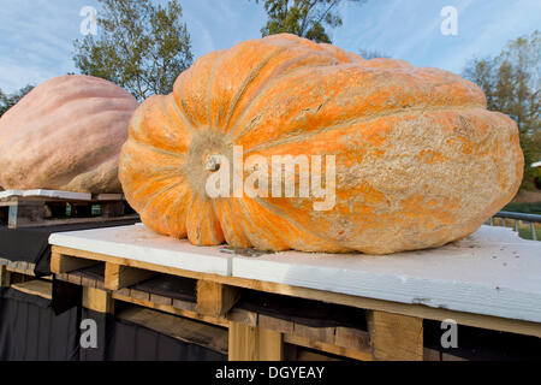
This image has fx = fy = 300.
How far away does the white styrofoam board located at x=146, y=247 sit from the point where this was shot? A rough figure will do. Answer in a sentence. Along the camera's viewing axis, the white styrofoam board located at x=146, y=247 is 90 cm out.
